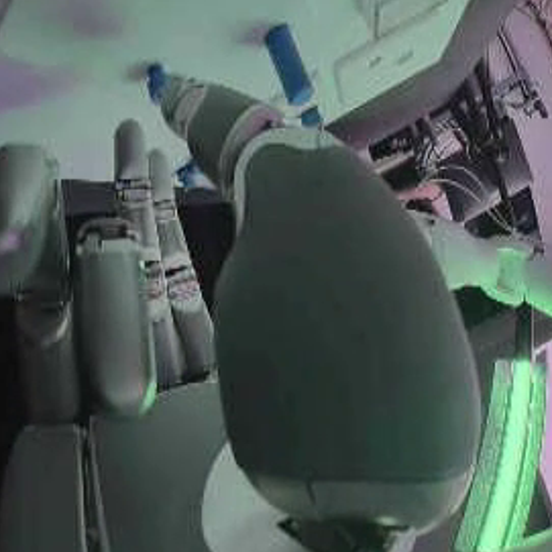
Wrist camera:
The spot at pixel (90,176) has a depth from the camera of 19.4 cm.
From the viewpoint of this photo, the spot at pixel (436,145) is 129.2 cm away.
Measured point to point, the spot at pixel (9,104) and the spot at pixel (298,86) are 15.7 cm apart.
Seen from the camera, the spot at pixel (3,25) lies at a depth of 5.1 cm.
